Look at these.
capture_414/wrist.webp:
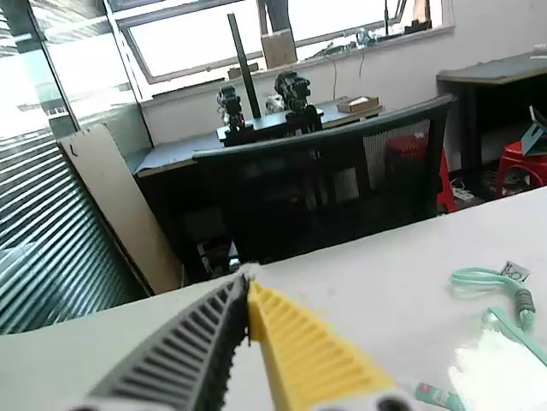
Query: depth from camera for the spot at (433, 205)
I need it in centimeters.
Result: 79.8
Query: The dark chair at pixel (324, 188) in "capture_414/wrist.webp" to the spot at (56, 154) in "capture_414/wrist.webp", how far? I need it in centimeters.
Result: 70.8
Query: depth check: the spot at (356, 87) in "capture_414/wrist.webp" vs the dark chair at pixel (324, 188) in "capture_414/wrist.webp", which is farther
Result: spot at (356, 87) in "capture_414/wrist.webp"
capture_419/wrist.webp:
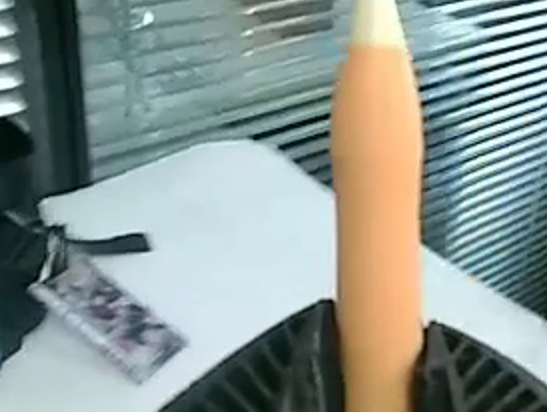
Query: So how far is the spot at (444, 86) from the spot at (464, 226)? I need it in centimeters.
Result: 24.4
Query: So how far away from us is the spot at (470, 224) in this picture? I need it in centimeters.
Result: 130.2
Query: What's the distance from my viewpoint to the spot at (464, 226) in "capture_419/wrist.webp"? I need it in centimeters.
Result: 129.4
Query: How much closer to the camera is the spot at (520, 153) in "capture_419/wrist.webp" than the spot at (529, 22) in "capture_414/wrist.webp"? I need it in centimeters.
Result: 84.6
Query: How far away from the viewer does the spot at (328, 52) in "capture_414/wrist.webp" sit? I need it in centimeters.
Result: 207.0
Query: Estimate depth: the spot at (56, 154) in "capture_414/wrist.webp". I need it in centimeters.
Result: 98.8
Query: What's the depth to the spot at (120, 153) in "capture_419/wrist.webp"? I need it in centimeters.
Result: 90.5
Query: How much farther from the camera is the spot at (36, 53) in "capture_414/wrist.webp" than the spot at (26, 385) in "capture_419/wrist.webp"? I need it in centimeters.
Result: 45.7
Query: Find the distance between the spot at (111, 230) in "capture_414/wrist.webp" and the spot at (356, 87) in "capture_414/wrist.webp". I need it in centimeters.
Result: 155.9
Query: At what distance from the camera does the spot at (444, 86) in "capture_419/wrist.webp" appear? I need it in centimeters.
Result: 114.7
